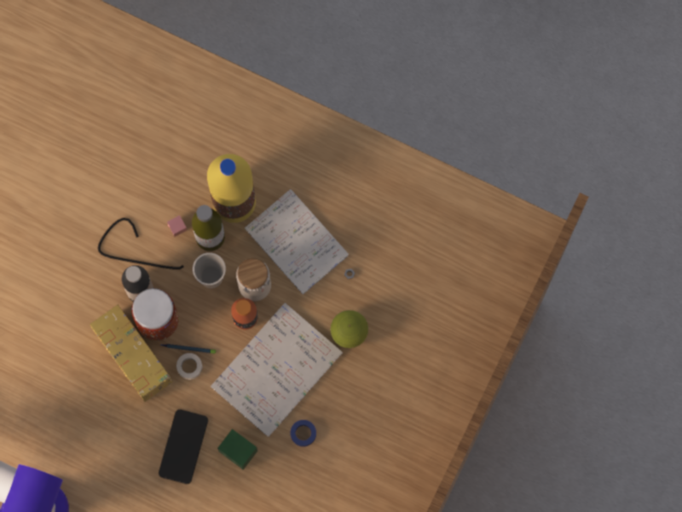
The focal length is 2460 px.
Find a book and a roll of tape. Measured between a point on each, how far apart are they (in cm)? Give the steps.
Book: pixel (276, 369), depth ≈ 497.4 cm
Roll of tape: pixel (309, 439), depth ≈ 493.9 cm
Offset in the image plane ≈ 15.3 cm
Depth offset = 497.4 - 493.9 = 3.5 cm
Distance = √(offset in the image plane² + depth offset²) = √(15.3² + 3.5²) = 15.7 cm
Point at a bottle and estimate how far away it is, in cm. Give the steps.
Position in the image: (231, 188)
Edge pixels: (210, 192), (252, 184)
Span in the image = √((252 - 210)² + (192 - 184)²) = 43 px
Actual span ≈ 8.5 cm
Distance from the camera = focal length · actual span / span in the image = 2460 · 8.5 / 43 = 486.3 cm
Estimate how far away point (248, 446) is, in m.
4.892
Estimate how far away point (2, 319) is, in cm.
500.6
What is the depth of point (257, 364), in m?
4.976
